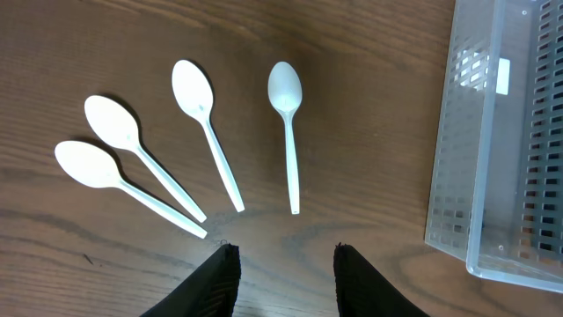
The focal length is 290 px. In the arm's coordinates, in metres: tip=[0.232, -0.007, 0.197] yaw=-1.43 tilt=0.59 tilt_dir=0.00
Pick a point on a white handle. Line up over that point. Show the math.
White handle: pixel (161, 208)
Where the gripper would land: (263, 216)
Gap right in the image ≈ -0.104 m
Gap up in the image ≈ 0.007 m
Image right, in the arm's axes = (cos(yaw), sin(yaw)) = (cos(-1.43), sin(-1.43)) = (0.140, -0.990)
Image up, in the arm's axes = (-sin(yaw), cos(yaw)) = (0.990, 0.140)
Move = gap right × image right + gap up × image up = -0.104 × (0.140, -0.990) + 0.007 × (0.990, 0.140) = (-0.008, 0.104) m
New position = tip + move = (0.232, -0.007) + (-0.008, 0.104) = (0.224, 0.097) m
Length of the move = √((-0.008)² + 0.104²) = 0.104 m
Already lined up (within 0.02 m)? 0.104 ≥ 0.02, so no
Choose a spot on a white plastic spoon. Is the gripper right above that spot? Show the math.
White plastic spoon: pixel (112, 121)
Where the gripper would land: (263, 216)
Gap right in the image ≈ -0.158 m
Gap up in the image ≈ 0.094 m
Image right, in the arm's axes = (cos(yaw), sin(yaw)) = (cos(-1.43), sin(-1.43)) = (0.140, -0.990)
Image up, in the arm's axes = (-sin(yaw), cos(yaw)) = (0.990, 0.140)
Move = gap right × image right + gap up × image up = -0.158 × (0.140, -0.990) + 0.094 × (0.990, 0.140) = (0.071, 0.170) m
New position = tip + move = (0.232, -0.007) + (0.071, 0.170) = (0.303, 0.163) m
Length of the move = √(0.071² + 0.170²) = 0.184 m
Lined up (within 0.02 m)? 0.184 ≥ 0.02, so no
